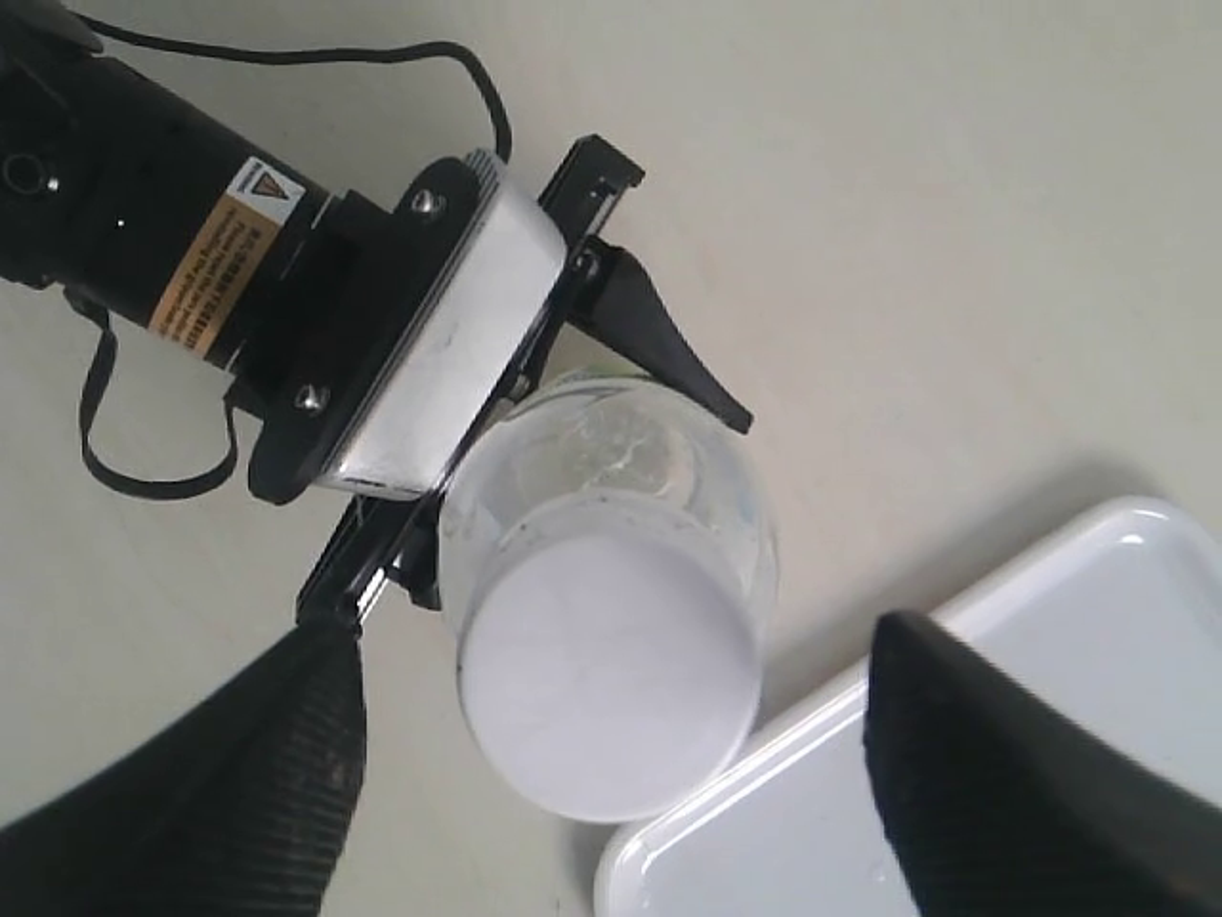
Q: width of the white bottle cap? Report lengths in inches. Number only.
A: 1.4
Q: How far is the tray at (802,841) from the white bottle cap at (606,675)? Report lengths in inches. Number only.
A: 10.2
